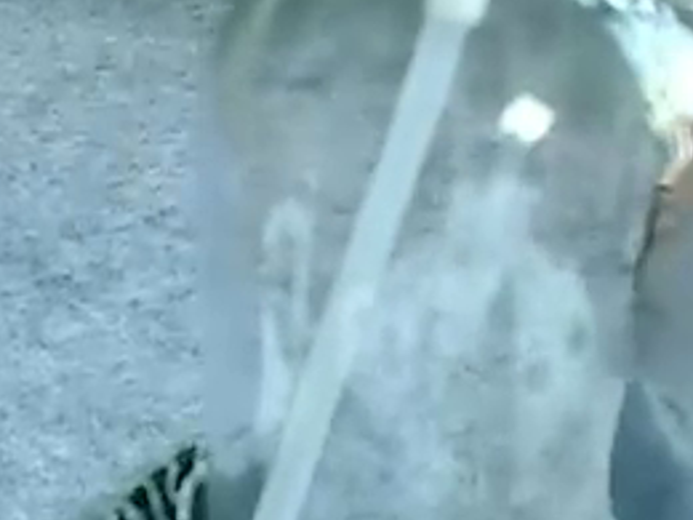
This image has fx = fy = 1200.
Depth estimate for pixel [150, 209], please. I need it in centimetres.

35.2 centimetres

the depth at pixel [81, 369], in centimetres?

30.9 centimetres

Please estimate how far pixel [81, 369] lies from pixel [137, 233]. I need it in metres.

0.051 metres

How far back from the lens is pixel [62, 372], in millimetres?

309 millimetres

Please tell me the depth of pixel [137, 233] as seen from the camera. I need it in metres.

0.345 metres

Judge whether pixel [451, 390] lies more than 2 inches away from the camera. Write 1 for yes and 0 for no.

1

